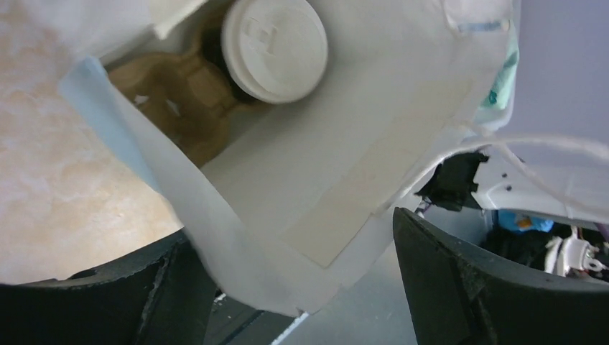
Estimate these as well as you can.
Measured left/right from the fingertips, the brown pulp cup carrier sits 11 cm left.
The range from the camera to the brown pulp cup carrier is 26 cm.
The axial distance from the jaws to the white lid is 16 cm.
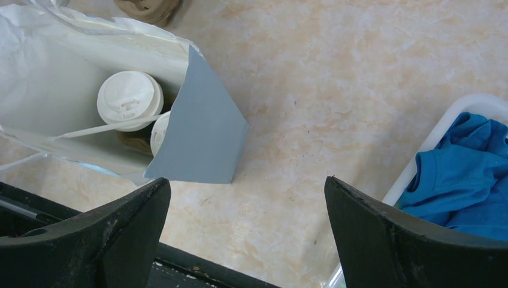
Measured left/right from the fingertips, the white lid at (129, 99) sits 17 cm left.
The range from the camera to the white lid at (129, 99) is 35 cm.
